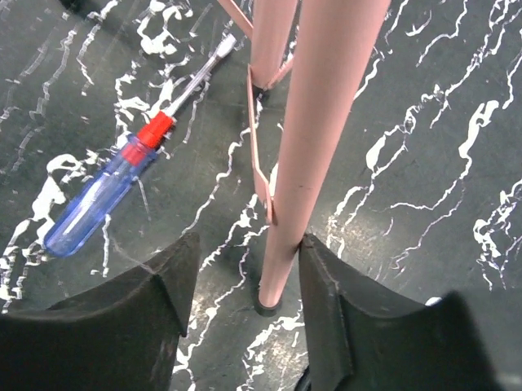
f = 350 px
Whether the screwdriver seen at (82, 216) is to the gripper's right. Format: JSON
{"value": false}

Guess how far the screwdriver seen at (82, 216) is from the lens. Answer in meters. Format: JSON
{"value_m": 0.235}

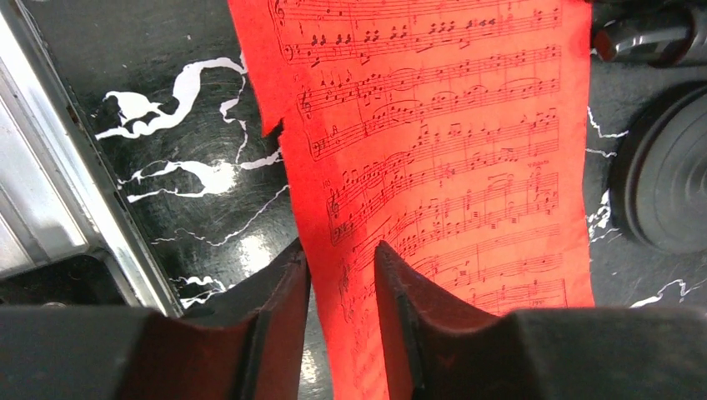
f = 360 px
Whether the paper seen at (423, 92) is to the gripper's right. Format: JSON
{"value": true}

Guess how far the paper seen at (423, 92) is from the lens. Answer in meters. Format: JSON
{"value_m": 0.194}

